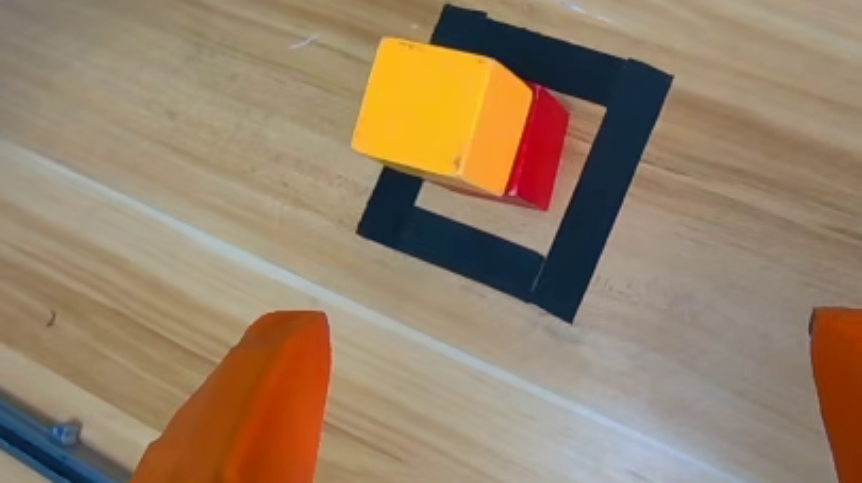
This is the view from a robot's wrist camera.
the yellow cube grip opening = 5.2 cm.
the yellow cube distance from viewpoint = 25.6 cm.
